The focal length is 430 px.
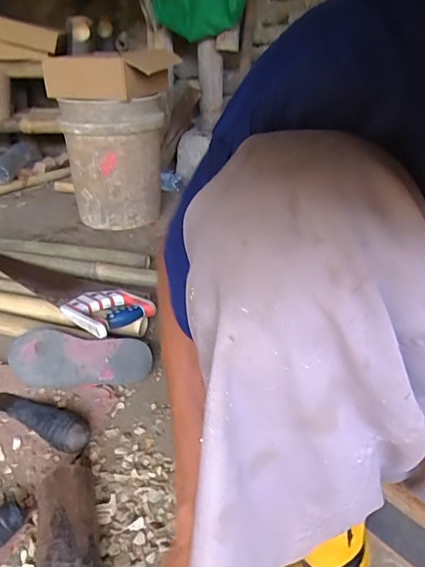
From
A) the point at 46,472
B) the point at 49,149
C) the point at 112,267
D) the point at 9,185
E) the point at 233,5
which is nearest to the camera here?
the point at 46,472

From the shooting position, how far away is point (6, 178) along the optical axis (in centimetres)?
148.5

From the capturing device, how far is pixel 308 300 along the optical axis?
16.4 centimetres

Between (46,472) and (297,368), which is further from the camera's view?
(46,472)

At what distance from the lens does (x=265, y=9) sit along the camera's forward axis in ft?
4.207

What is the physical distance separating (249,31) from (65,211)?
81.8cm

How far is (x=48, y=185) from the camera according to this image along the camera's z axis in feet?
5.040

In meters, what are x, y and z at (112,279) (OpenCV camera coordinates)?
(-0.222, -0.011, 0.953)

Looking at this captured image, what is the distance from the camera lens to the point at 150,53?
1244 millimetres

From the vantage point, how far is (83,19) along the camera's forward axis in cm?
133.8

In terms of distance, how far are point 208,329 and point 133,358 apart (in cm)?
56.7

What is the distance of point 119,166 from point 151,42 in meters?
0.455

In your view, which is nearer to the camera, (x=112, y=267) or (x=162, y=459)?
(x=162, y=459)

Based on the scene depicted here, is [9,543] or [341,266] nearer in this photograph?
[341,266]

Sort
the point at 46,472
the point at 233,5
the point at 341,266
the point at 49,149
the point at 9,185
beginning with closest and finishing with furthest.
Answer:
the point at 341,266 < the point at 46,472 < the point at 233,5 < the point at 9,185 < the point at 49,149

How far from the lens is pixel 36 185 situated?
1.535 meters

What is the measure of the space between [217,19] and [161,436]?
3.714 feet

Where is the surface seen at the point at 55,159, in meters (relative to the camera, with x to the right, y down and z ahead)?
(-0.619, -0.489, 1.638)

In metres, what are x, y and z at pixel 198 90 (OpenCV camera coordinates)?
(-0.046, -0.663, 1.424)

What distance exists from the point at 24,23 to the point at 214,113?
2.383 ft

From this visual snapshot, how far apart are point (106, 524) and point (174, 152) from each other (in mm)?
1243

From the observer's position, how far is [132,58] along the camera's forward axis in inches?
48.78

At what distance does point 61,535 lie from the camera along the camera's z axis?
0.460 meters
